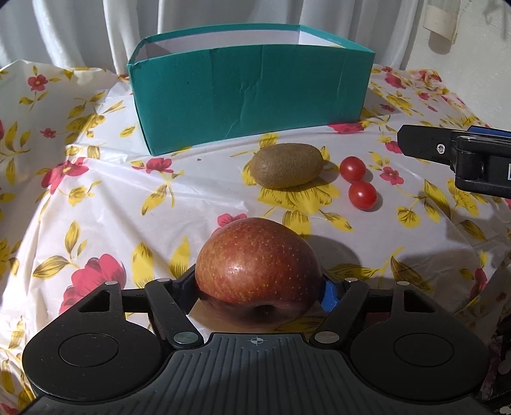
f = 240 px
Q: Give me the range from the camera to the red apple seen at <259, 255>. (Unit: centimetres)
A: Roughly 10.0 cm.
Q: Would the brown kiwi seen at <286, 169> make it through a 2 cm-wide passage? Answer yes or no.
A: No.
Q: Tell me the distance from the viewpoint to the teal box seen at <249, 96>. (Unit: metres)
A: Roughly 0.227 m.
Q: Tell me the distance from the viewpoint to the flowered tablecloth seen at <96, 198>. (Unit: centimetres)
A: Roughly 20.4 cm.
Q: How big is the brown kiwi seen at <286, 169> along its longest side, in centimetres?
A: Roughly 6.8 cm.
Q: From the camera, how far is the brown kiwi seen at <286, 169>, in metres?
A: Roughly 0.195 m.
